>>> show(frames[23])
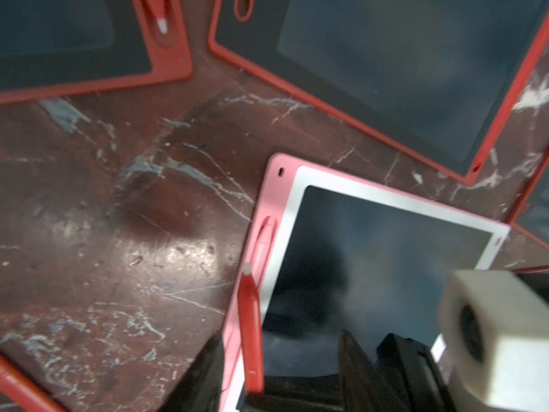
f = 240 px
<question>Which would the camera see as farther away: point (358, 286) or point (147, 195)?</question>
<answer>point (358, 286)</answer>
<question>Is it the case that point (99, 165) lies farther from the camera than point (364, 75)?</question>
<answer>no</answer>
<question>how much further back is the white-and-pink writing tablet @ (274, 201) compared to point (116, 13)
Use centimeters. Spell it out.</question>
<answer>five centimetres</answer>
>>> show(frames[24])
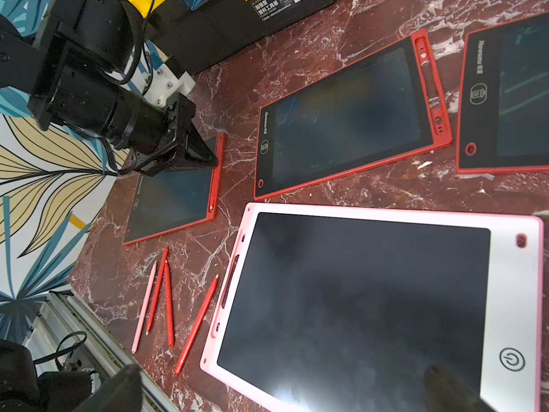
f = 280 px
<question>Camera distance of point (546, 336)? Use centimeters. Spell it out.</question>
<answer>eighteen centimetres</answer>
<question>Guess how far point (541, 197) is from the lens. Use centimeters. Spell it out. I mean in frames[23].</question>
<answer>twenty-five centimetres</answer>
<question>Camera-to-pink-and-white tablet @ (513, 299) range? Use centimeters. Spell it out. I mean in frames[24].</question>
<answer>nineteen centimetres</answer>
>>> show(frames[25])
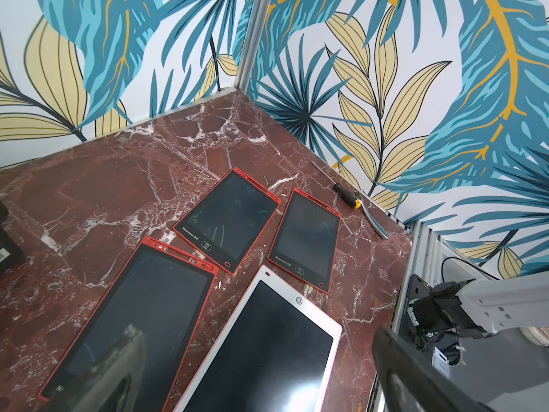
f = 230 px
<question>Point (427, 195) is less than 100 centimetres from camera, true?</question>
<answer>yes</answer>
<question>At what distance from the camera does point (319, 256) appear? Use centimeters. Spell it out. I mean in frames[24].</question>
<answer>twenty-eight centimetres</answer>
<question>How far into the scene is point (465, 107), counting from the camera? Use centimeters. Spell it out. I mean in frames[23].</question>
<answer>sixteen centimetres</answer>
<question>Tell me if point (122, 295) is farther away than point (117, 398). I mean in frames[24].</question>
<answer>yes</answer>
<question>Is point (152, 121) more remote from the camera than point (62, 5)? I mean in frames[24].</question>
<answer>yes</answer>
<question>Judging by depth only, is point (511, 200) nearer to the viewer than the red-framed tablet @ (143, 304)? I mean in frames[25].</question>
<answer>no</answer>
